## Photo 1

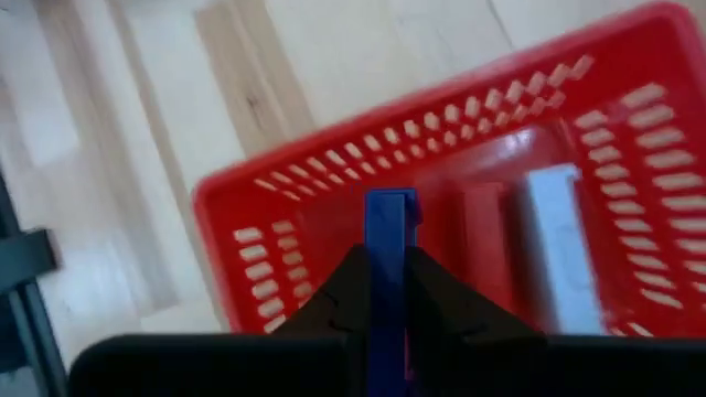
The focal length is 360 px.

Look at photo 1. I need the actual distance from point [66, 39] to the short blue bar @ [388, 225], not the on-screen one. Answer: ~21.8 centimeters
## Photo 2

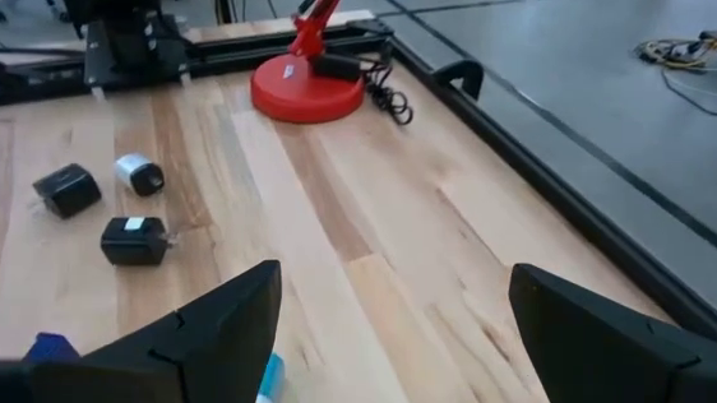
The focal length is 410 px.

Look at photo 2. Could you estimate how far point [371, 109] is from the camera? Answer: ~54.1 centimeters
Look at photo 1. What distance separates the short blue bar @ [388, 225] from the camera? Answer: ~10.4 centimeters
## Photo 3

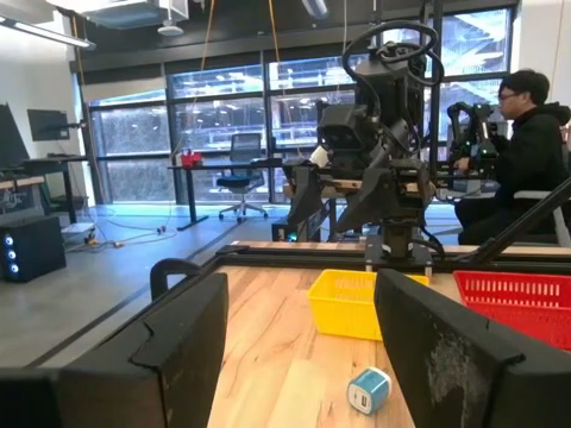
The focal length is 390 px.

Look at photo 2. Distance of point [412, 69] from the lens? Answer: ~61.3 centimeters
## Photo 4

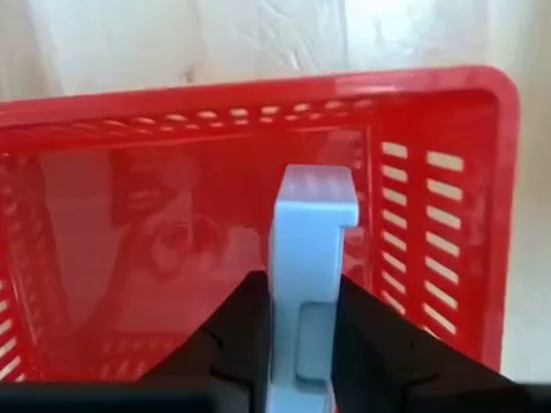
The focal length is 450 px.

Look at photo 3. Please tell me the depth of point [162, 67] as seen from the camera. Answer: ~470.0 centimeters
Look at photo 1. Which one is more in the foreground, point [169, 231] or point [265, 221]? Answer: point [265, 221]
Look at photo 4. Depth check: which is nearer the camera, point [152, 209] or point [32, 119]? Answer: point [32, 119]
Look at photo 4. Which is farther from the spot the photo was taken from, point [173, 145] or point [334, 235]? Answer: point [173, 145]
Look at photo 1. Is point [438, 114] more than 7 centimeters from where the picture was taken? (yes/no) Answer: yes
